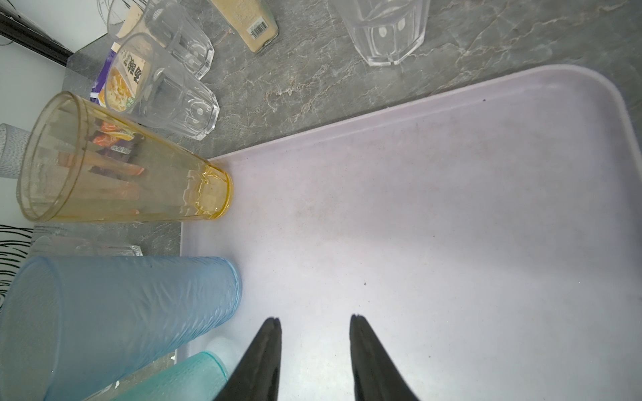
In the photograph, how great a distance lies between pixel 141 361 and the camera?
153 mm

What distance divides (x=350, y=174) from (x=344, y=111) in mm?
63

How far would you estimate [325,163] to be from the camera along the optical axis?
0.220 m

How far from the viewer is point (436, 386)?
6.28 inches

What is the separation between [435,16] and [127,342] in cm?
33.1

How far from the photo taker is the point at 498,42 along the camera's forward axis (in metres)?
0.177

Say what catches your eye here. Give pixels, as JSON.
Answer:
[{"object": "amber glass", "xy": [121, 174]}]

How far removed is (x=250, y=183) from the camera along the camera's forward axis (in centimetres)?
25.6

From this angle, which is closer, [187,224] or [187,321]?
[187,321]

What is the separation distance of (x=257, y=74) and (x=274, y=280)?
0.229 metres

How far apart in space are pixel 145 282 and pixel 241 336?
116 mm

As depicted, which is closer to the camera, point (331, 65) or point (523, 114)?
point (523, 114)

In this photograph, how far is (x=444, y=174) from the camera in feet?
0.580

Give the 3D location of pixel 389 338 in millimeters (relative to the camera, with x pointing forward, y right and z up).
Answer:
(176, 59, -102)

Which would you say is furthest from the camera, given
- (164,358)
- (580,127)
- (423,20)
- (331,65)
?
(164,358)

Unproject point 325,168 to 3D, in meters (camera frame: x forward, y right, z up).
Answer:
(0.219, 0.012, 0.027)

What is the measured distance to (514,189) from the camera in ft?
0.517

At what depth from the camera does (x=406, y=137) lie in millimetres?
192
